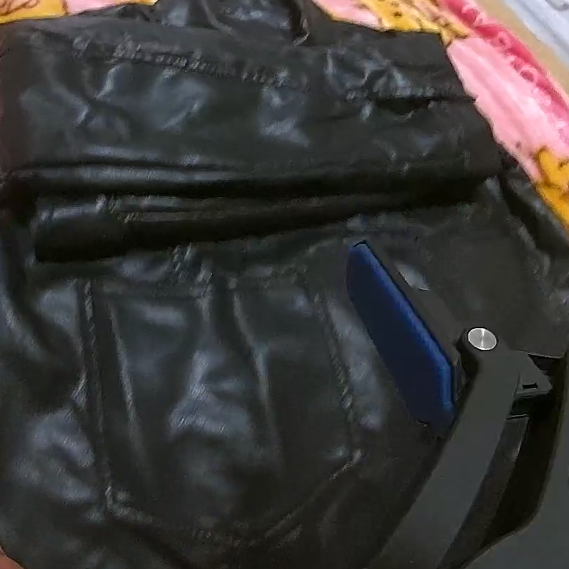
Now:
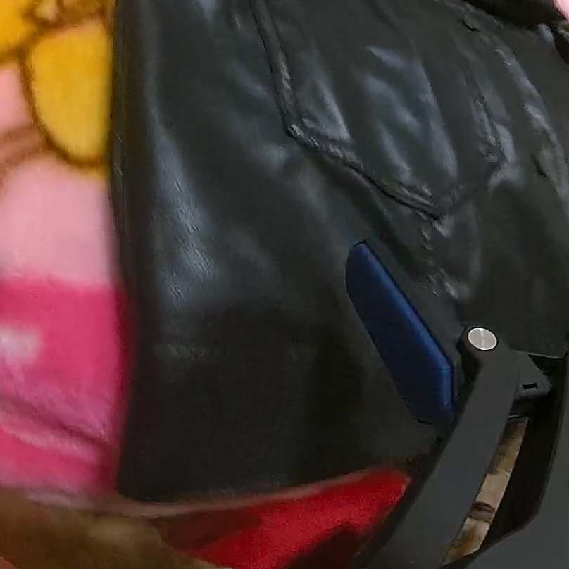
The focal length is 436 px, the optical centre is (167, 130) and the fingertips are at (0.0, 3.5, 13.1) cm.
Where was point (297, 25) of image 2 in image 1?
[124, 391]
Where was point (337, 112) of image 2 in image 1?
[151, 477]
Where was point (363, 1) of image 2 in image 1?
[218, 318]
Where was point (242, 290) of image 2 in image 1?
out of view
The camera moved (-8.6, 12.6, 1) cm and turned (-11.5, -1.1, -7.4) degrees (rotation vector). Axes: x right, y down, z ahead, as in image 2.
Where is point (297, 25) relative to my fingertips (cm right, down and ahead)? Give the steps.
In image 1: (124, 391)
Lens distortion: too large to triangulate
Depth by eye ~ 18.4 cm
Right of the camera ~ 5.8 cm
Down from the camera ~ -4.6 cm
Offset = (right, down, depth) - fingertips = (5.8, -4.6, 18.4) - (0.0, 3.5, 13.1) = (5.8, -8.1, 5.3) cm
Between the fingers? no
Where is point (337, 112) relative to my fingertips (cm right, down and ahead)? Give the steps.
In image 1: (151, 477)
Lens distortion: too large to triangulate
Depth by eye ~ 15.9 cm
Right of the camera ~ 6.6 cm
Down from the camera ~ -0.7 cm
Offset = (right, down, depth) - fingertips = (6.6, -0.7, 15.9) - (0.0, 3.5, 13.1) = (6.6, -4.2, 2.8) cm
Between the fingers? no
